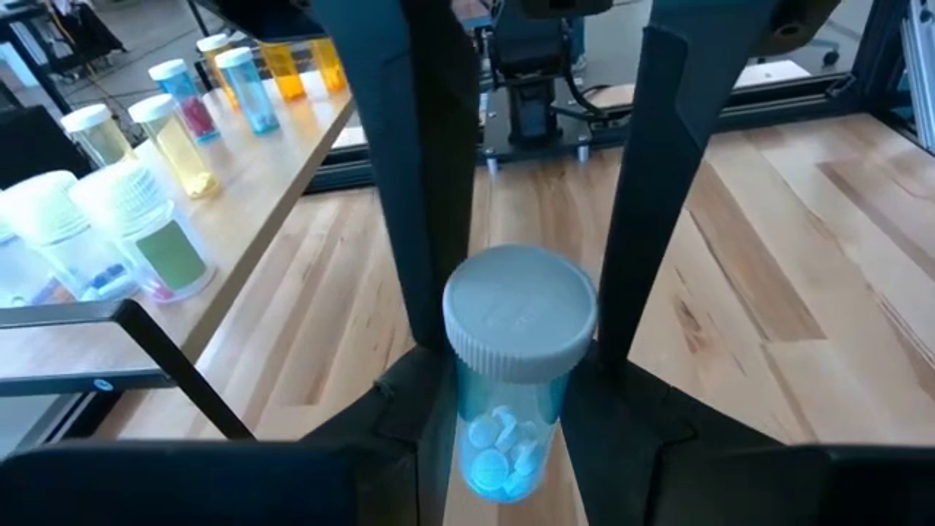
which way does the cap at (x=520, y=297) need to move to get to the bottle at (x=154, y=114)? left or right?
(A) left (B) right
A
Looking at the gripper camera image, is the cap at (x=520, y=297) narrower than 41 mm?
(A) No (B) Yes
B
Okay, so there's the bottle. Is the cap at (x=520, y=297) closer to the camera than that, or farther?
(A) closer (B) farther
A
